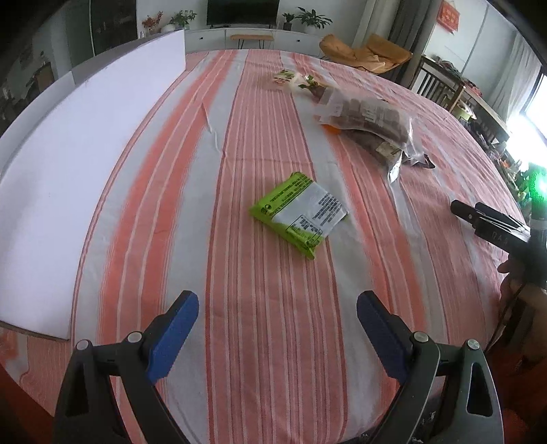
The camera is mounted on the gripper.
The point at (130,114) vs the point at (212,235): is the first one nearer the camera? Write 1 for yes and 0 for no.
0
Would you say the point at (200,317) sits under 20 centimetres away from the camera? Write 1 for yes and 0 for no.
1
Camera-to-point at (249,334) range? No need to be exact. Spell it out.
Eleven centimetres
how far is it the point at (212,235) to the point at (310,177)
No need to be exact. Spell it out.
Ten centimetres
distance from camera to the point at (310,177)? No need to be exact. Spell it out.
Eighteen centimetres
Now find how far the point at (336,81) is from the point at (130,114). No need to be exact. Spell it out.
Thirty-eight centimetres
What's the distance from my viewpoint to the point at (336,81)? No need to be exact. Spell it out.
Thirty-four centimetres
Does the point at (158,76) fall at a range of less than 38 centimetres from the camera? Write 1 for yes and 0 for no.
1
